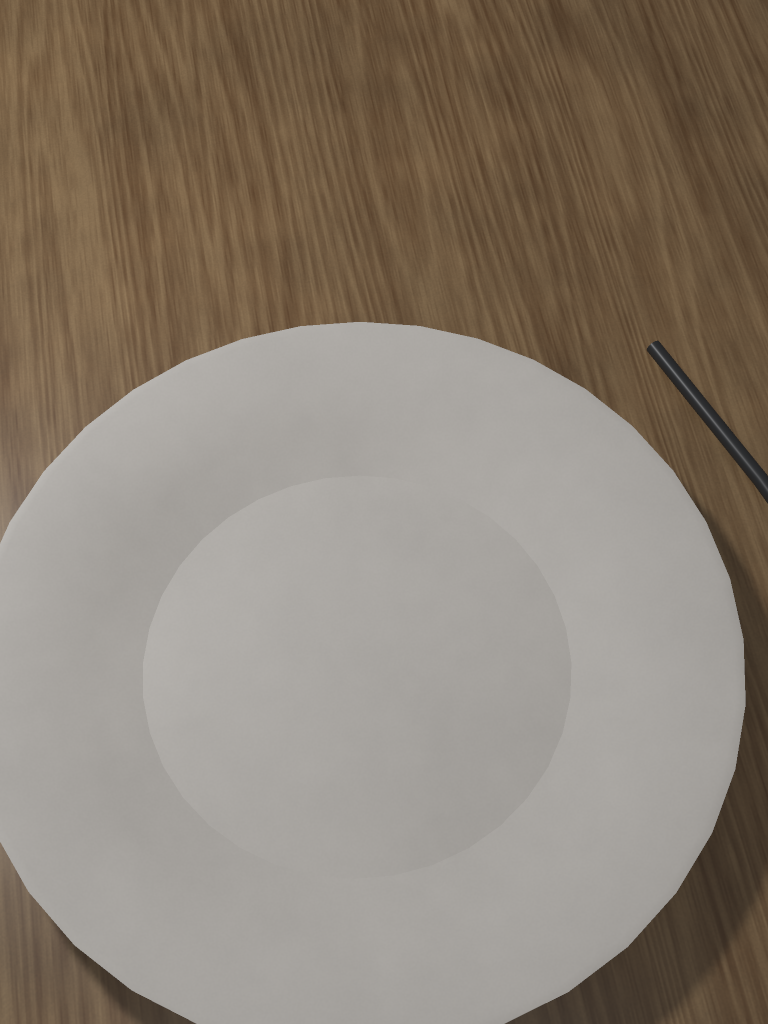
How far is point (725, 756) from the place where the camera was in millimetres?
411

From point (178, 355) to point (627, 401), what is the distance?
165mm

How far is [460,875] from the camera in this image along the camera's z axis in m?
0.412

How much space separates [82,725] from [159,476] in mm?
90

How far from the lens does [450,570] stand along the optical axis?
461mm

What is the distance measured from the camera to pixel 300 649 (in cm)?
44.9

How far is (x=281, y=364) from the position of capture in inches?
18.97

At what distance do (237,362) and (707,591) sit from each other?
17.8cm

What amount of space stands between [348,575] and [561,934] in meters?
0.136

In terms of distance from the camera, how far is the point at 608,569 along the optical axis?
454 millimetres

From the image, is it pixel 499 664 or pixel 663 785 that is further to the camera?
pixel 499 664

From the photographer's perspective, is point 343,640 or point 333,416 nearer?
point 343,640

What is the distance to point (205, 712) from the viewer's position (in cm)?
43.9

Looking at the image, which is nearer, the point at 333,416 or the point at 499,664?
the point at 499,664

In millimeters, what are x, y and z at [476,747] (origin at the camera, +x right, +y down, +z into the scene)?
(29, 74, 433)

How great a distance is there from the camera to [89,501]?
460 millimetres

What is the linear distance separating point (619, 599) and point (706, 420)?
8.1cm

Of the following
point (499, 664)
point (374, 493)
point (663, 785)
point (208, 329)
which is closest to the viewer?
point (663, 785)

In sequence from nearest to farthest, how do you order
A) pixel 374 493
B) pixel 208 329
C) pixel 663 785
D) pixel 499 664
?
pixel 663 785 < pixel 499 664 < pixel 374 493 < pixel 208 329

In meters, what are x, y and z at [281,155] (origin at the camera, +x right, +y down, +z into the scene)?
(-0.041, -0.143, 0.552)

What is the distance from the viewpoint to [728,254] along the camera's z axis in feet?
1.728

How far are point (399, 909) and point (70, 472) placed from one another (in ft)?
0.586

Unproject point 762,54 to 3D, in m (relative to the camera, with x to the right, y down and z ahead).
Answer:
(0.158, -0.191, 0.575)
